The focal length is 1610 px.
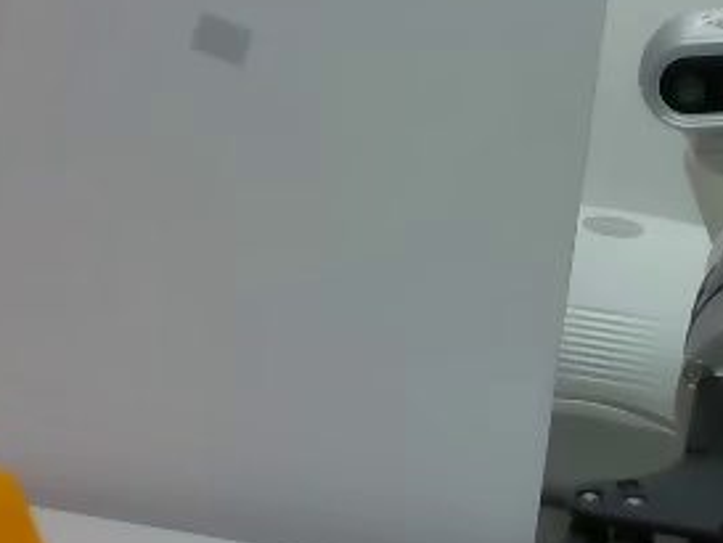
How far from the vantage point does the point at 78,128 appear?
0.893 m

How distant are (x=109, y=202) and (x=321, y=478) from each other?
0.632ft

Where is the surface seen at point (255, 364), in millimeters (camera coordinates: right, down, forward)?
(-59, 51, 897)

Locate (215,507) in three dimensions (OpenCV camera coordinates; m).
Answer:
(-0.081, 0.131, 0.911)

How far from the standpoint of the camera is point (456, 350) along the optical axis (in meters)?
0.881

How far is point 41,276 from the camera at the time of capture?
0.907 metres

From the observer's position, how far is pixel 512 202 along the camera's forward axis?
866 mm

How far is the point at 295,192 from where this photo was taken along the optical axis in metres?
0.880

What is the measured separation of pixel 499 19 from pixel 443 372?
19.4 centimetres

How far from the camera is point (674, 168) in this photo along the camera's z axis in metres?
3.098

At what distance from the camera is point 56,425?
0.918m

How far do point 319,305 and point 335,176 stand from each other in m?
0.072

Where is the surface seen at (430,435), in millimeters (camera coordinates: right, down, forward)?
(38, 90, 890)

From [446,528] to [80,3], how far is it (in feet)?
1.153

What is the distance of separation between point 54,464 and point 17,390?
1.84 inches

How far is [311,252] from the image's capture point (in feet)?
2.900

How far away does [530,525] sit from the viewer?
89.2 cm

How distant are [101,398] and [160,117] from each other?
16.2 cm
